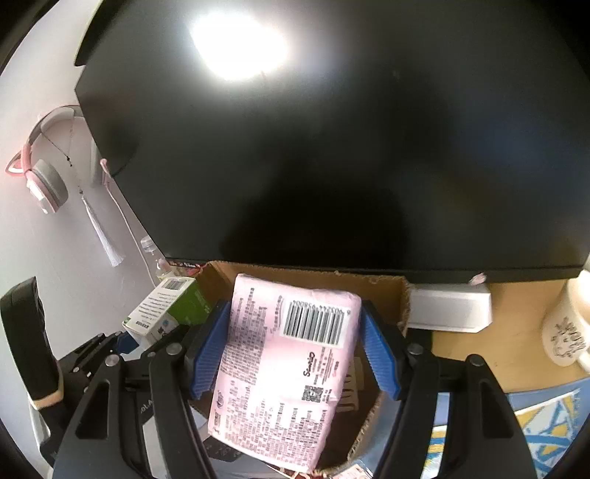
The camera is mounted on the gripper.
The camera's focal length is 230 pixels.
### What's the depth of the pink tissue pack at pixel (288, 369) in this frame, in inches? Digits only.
3.5

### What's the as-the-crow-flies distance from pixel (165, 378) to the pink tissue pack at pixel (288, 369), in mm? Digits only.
55

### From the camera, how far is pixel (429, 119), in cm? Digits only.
10.3

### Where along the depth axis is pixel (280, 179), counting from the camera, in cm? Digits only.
17.3

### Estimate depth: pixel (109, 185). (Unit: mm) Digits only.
294

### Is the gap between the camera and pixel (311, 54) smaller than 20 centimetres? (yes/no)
yes

